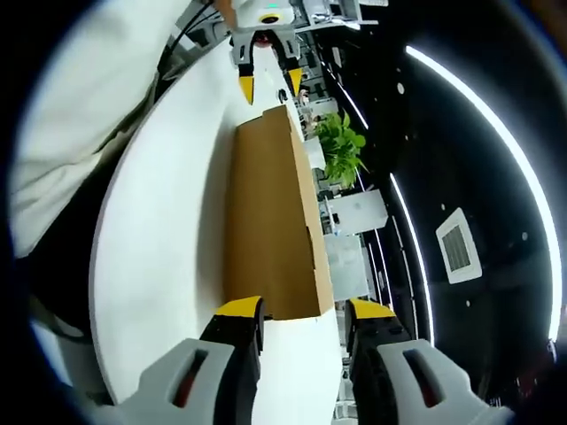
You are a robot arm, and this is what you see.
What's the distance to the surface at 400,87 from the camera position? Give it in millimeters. 2361 millimeters
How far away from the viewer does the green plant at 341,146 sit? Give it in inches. 30.3 inches
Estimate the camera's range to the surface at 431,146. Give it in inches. 87.9 inches
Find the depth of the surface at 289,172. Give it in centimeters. 21.2 centimeters
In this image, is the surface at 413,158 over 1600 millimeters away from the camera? Yes
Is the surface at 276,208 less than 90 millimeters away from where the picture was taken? No
